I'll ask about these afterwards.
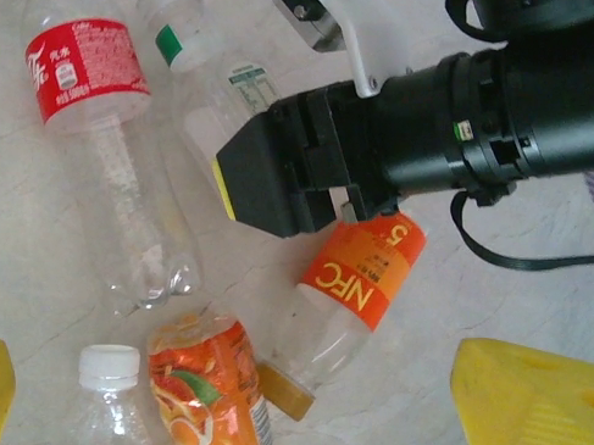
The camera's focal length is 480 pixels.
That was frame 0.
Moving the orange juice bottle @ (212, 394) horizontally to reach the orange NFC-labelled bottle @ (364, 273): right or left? right
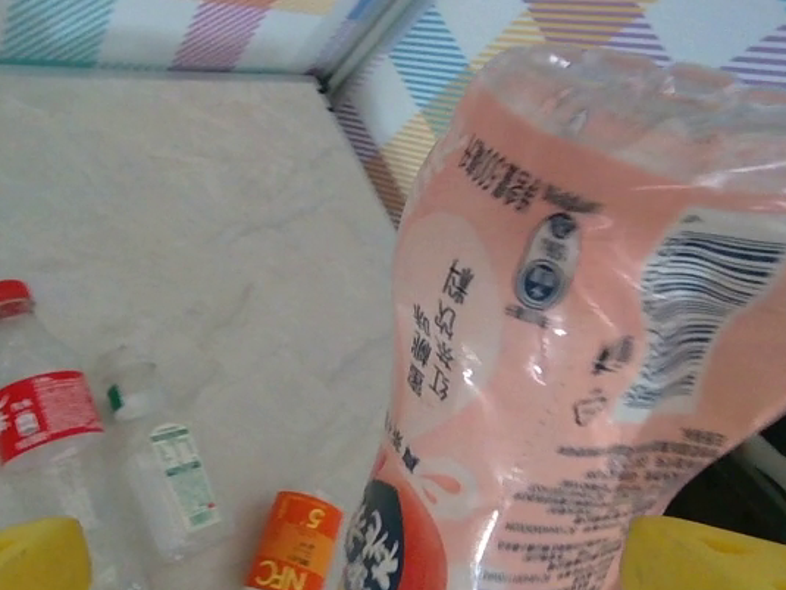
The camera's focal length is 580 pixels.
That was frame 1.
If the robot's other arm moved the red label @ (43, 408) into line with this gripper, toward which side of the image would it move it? right
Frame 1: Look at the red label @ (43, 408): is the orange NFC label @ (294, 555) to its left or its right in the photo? right
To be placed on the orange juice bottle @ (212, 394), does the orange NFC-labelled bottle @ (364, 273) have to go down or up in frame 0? down
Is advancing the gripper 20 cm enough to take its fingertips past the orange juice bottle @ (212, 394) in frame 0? yep
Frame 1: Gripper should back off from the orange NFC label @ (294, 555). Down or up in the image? up
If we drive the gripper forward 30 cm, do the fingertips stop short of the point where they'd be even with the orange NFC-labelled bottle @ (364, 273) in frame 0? nope
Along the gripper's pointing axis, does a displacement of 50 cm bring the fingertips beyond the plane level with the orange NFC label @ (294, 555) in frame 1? yep
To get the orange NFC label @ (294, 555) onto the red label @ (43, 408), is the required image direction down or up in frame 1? up
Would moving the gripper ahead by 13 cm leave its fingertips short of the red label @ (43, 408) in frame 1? yep
